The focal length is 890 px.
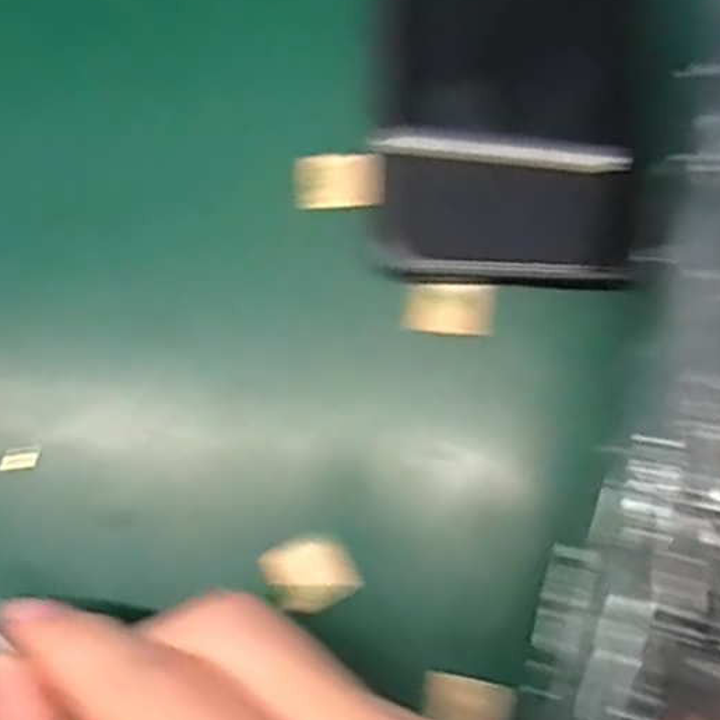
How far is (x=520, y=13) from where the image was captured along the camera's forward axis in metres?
0.241

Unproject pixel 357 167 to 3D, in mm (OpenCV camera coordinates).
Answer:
(-1, -55, 247)

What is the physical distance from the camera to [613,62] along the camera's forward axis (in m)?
0.240

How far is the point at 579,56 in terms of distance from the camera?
0.241m

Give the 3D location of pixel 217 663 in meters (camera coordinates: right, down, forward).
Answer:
(-0.027, 0.056, 0.170)

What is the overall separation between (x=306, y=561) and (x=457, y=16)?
0.498 ft

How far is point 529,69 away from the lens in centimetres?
24.0

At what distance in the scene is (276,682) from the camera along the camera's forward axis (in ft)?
0.559

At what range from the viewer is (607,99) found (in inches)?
9.44

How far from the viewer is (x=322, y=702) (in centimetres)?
17.0

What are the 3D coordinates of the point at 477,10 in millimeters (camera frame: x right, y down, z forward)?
(32, -97, 241)

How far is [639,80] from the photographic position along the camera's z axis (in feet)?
0.785

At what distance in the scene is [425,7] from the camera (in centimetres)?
24.0
